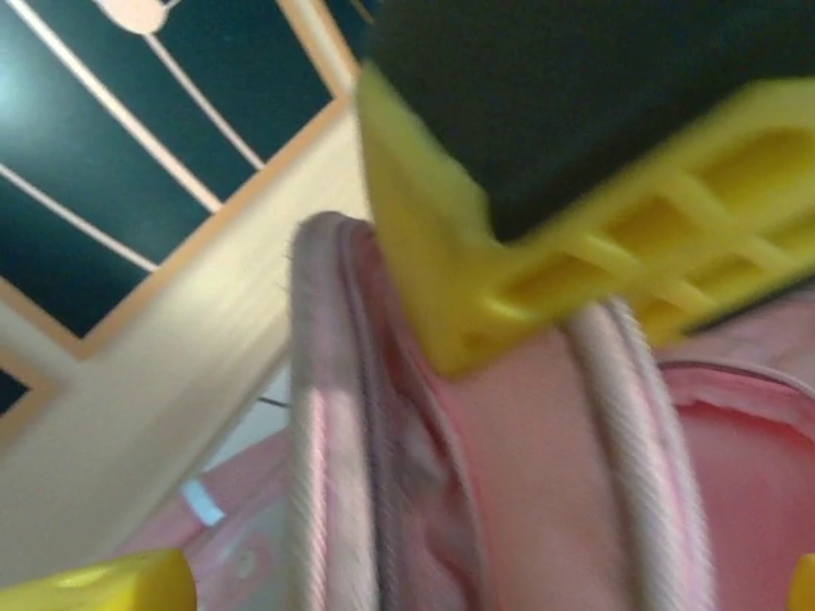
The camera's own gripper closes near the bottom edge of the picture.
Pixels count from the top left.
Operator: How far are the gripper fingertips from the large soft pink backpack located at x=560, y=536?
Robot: Distance is 2.8 centimeters.
